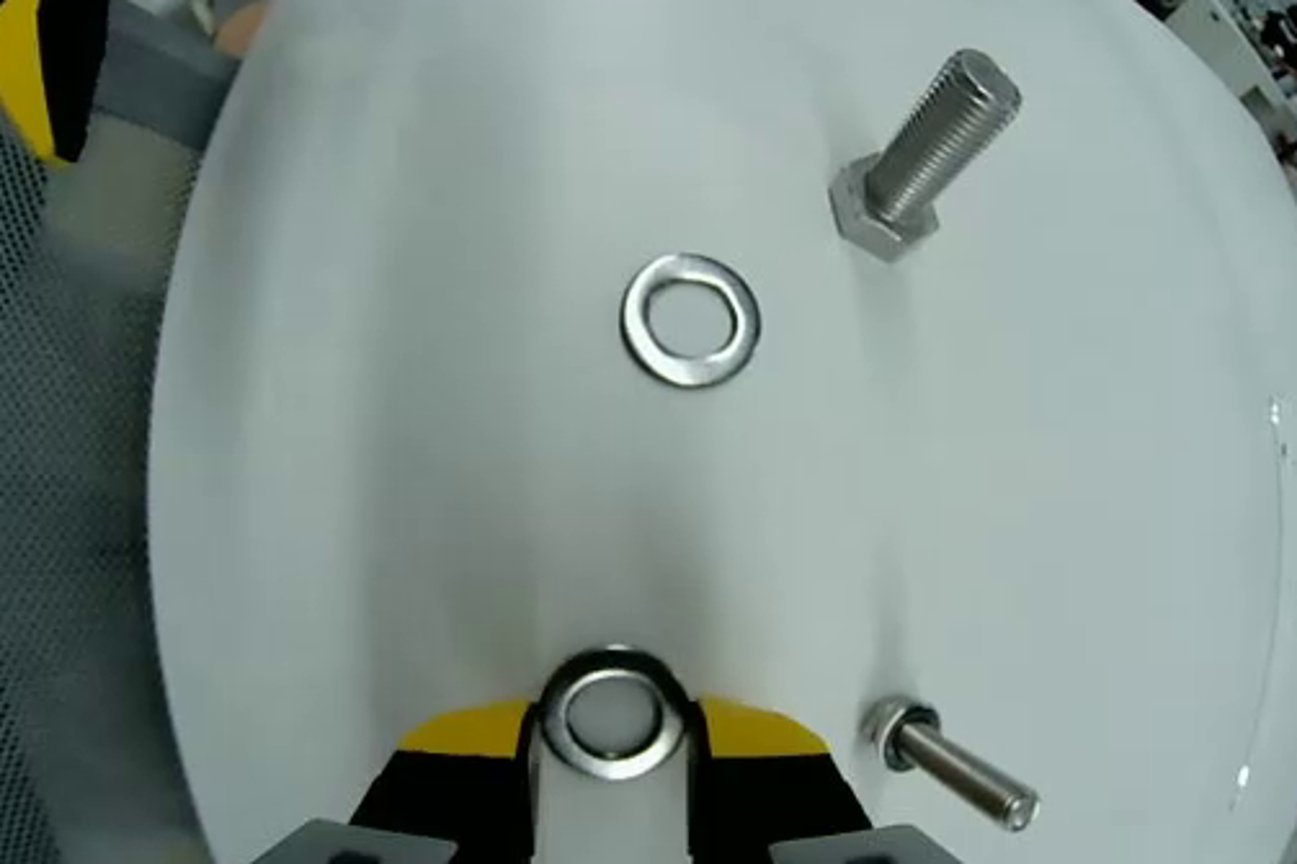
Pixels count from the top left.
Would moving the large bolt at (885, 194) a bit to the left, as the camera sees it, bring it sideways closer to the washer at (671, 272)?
yes
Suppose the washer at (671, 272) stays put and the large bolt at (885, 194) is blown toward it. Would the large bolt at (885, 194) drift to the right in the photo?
no
